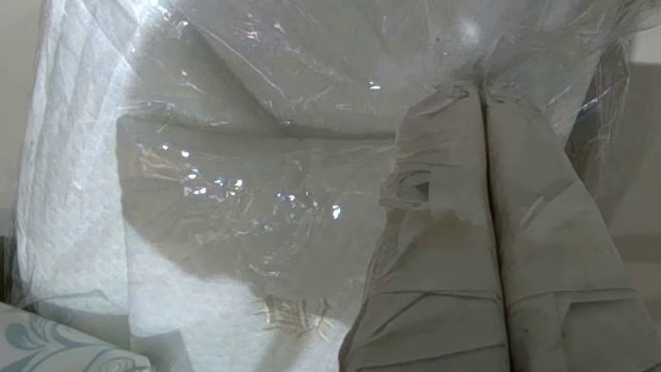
From where the picture was taken, the point at (110, 109) is about 16.5 centimeters away.
Of the point at (442, 356) and the point at (315, 289), the more distant from the viewpoint is the point at (315, 289).
The distance from the point at (315, 289) to the point at (238, 322) is 2.3 centimeters.
In camera coordinates, the point at (238, 322) has a depth of 17.7 centimeters.
Measured in 3D, the distance from the point at (442, 356) to the point at (110, 109) is 11.3 centimeters.
From the viewpoint of this photo, the point at (270, 338) is 17.7 centimeters away.
